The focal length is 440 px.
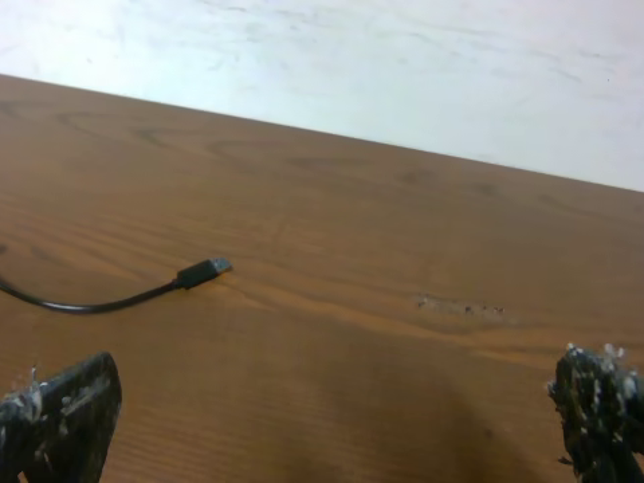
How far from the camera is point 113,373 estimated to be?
9.4cm

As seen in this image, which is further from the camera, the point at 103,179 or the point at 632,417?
the point at 103,179

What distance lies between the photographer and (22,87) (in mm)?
593

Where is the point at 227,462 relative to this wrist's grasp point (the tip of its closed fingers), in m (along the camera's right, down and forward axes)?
(-0.050, 0.080, 0.132)

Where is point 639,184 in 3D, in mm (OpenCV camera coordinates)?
(406, -73, 545)

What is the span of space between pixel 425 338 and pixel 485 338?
0.148 feet

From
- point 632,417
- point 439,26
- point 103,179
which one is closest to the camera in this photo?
point 632,417

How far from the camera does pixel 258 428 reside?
24.3 centimetres

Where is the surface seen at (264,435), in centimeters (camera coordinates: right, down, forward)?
(-3.1, 10.7, 24.0)

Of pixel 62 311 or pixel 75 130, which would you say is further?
pixel 75 130

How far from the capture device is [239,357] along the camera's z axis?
0.280 m

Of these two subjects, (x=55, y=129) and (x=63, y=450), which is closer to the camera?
(x=63, y=450)

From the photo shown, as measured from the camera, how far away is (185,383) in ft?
0.855

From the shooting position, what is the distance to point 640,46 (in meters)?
0.467

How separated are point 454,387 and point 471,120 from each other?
1.228 feet

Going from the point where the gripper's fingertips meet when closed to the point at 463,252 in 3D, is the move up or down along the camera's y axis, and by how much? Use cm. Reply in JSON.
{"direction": "up", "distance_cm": 2.4}

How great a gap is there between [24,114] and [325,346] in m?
0.487

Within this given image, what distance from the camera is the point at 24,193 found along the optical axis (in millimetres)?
396

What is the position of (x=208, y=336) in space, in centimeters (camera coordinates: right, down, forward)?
(-7.5, 6.3, 29.1)

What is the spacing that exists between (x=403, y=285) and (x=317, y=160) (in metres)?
0.219

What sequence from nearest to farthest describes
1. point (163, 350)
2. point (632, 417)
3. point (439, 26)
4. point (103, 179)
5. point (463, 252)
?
point (632, 417) < point (163, 350) < point (463, 252) < point (103, 179) < point (439, 26)

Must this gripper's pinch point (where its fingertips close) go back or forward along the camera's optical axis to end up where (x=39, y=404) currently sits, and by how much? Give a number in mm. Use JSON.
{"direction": "back", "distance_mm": 21}

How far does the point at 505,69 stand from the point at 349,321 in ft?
1.232

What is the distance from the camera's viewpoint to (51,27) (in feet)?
1.905

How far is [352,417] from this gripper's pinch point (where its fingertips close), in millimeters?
174

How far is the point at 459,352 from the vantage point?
30.2 centimetres

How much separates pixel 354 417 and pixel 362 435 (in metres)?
0.011
